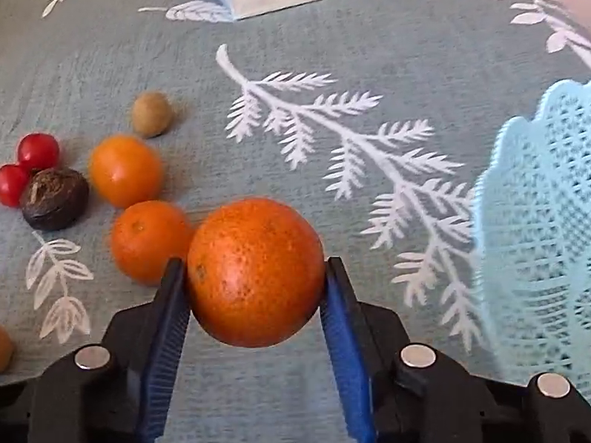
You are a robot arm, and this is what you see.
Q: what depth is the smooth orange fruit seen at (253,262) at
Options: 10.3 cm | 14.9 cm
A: 10.3 cm
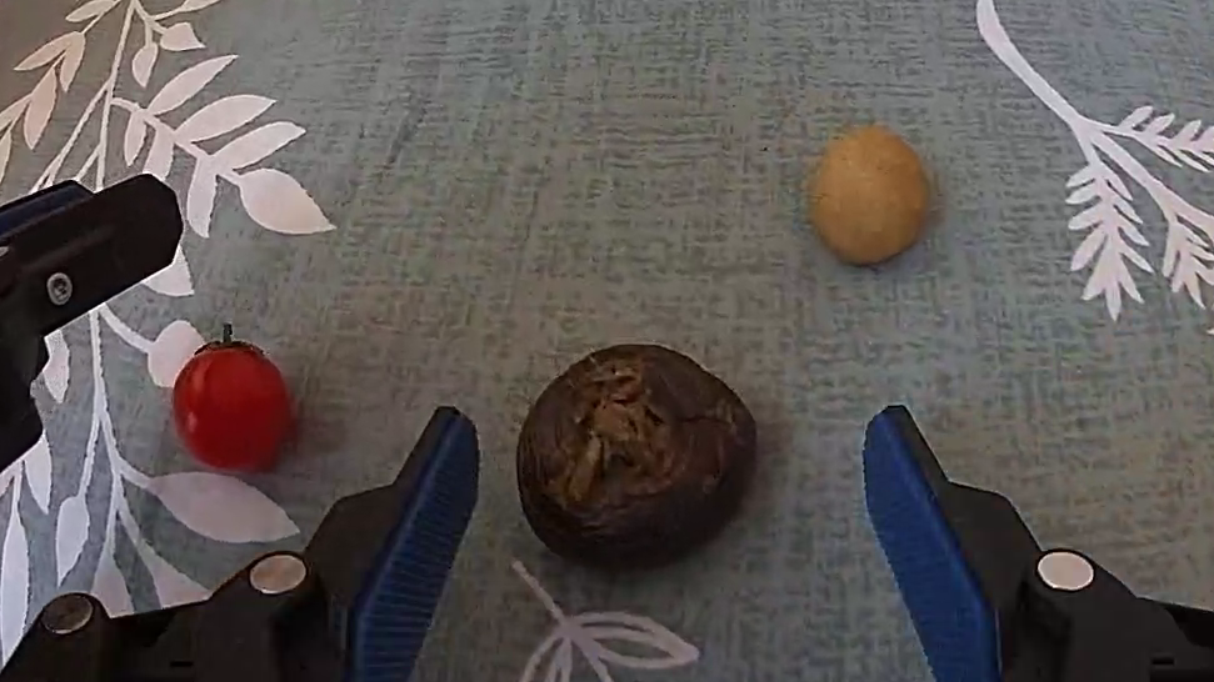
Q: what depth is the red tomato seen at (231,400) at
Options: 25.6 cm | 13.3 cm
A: 13.3 cm
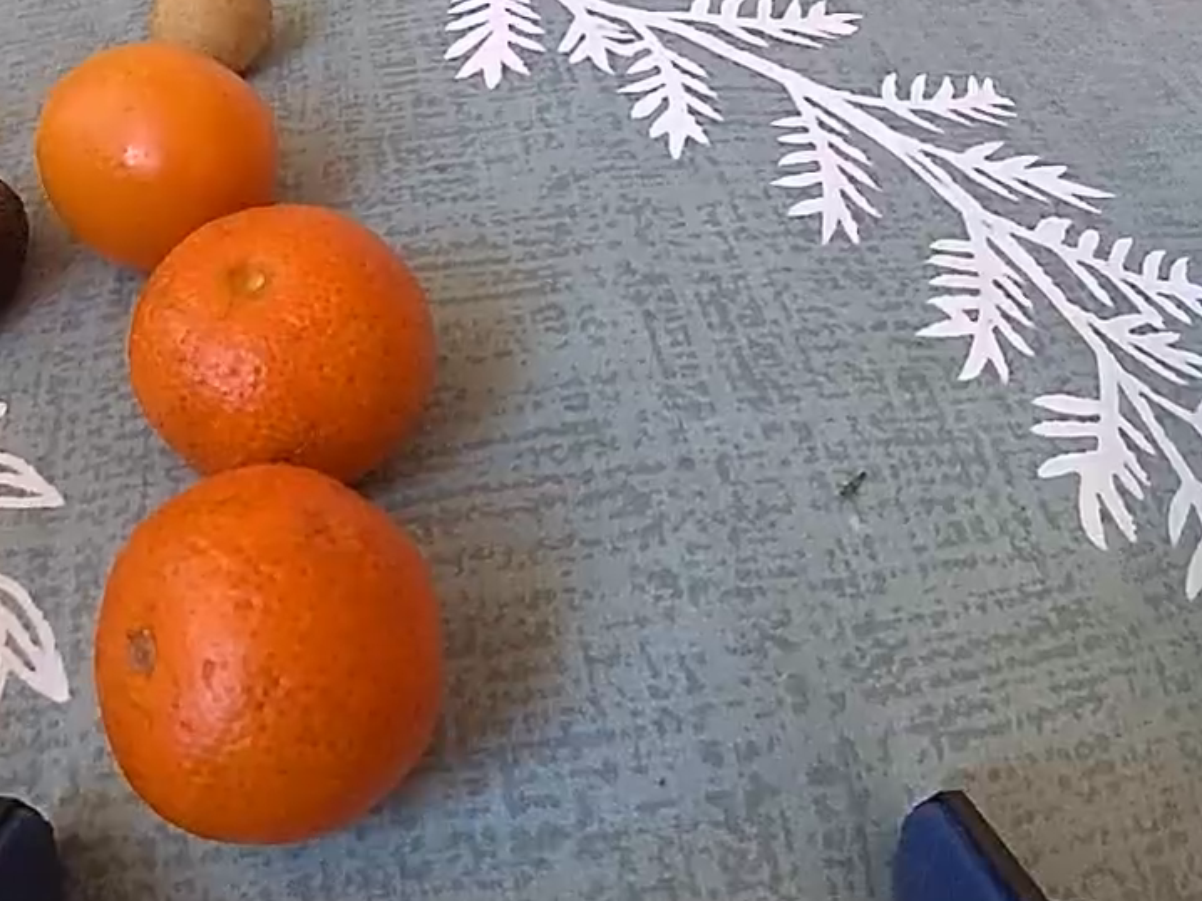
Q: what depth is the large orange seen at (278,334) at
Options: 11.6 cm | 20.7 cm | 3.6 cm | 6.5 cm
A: 11.6 cm
